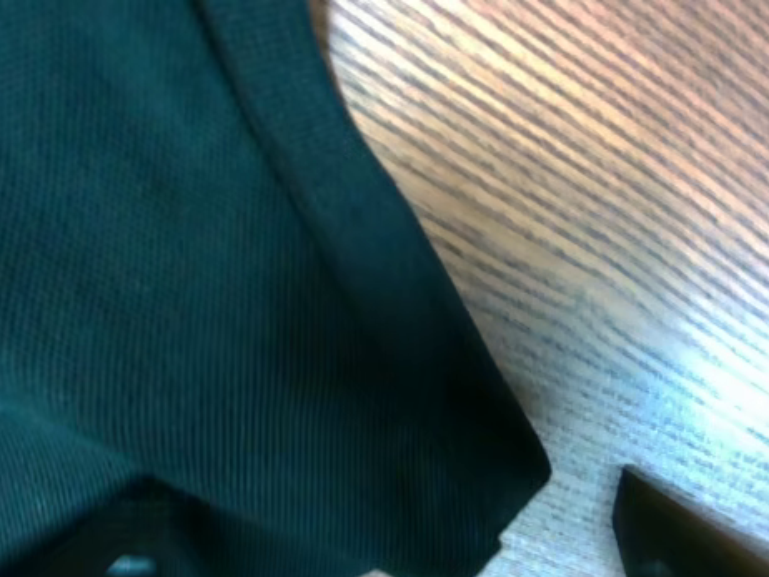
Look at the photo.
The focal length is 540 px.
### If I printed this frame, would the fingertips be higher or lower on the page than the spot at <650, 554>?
higher

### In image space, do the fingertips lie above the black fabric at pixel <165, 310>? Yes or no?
no

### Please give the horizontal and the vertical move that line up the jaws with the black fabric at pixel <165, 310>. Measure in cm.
left: 3.7 cm and up: 3.2 cm

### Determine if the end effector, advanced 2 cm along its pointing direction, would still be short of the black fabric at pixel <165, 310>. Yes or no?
no

